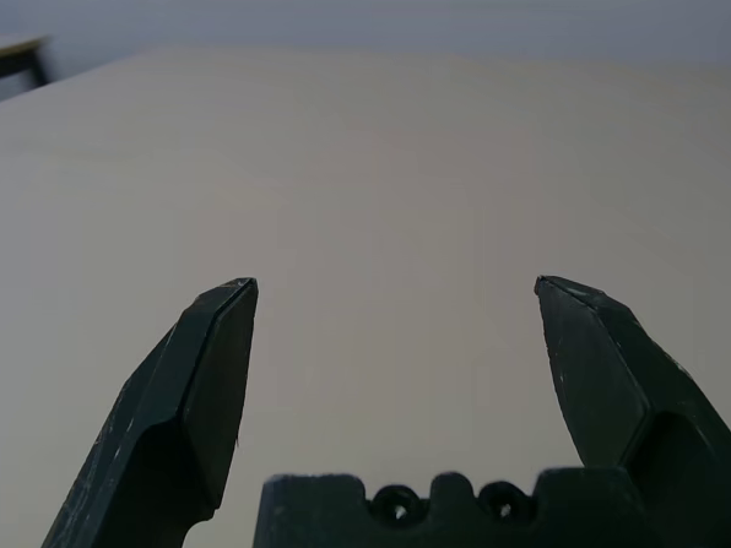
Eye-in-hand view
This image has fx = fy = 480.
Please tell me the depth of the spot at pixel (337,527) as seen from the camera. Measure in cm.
5.6 centimetres.
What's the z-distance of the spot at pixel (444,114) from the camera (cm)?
Around 67.2 centimetres.
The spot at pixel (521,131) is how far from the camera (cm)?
That's 61.2 centimetres.
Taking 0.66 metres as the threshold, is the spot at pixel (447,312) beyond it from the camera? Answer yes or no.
no
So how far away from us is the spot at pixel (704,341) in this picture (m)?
Around 0.304 metres.
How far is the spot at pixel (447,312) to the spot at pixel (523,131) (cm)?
Around 37.6 centimetres, point to point.
